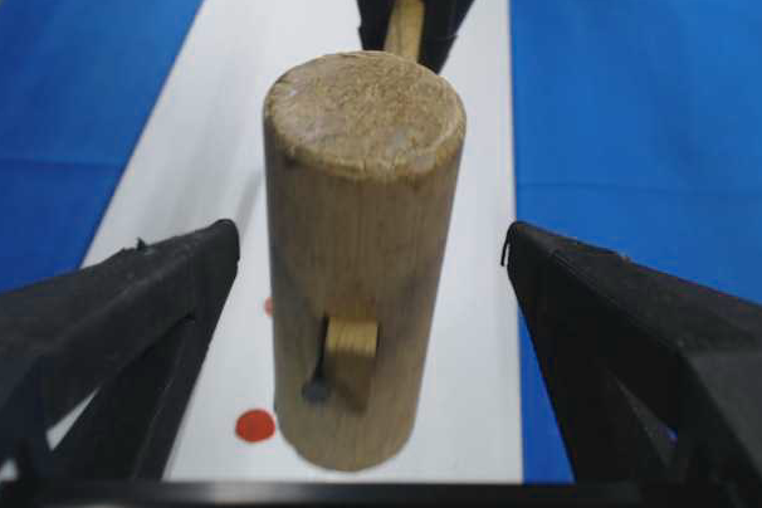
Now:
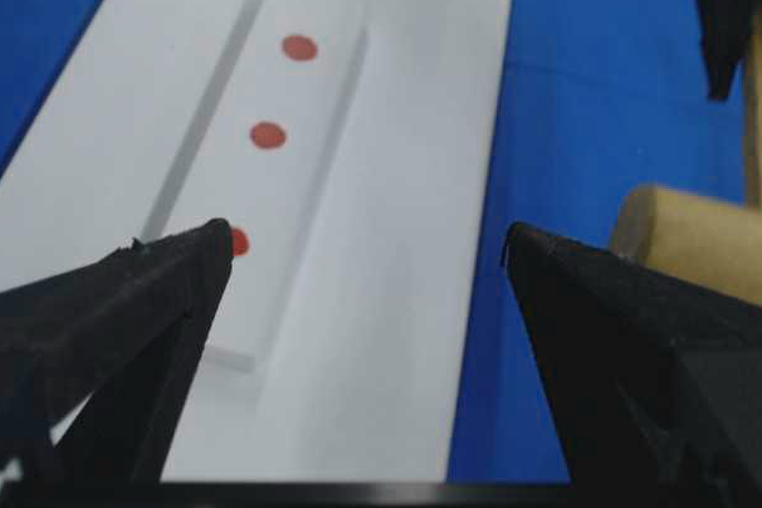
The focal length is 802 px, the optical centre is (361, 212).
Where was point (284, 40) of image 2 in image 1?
hidden
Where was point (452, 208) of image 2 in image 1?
[482, 346]
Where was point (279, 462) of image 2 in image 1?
out of view
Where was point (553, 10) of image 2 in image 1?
[555, 124]
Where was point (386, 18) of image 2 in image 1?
hidden
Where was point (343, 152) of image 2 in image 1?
hidden
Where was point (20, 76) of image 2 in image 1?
hidden
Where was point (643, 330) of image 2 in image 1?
on the gripper
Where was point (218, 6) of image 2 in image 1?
[220, 184]
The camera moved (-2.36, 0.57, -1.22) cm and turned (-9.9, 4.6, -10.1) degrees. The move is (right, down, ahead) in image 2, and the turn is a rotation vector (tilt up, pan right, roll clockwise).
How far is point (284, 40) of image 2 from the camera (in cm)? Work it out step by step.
Same point in image 1: hidden, so can't triangulate
Depth ≈ 40.3 cm
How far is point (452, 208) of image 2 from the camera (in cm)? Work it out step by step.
Same point in image 1: (482, 346)
Lens distortion: small
Without the rotation = (482, 346) rotated by (9.9, -4.6, 10.1) degrees = (403, 219)
Shift in x = 403 - 452 = -49 px
Pixels from centre = 403 - 361 = 42 px
Depth = (focal length * move right - pixels from centre * move ahead) / shift = (802 * (-2.36) - 42 * (-1.22)) / (-49) = (-1892.72 - (-51.24)) / (-49) = -1841.48 / (-49) = 37.6 cm
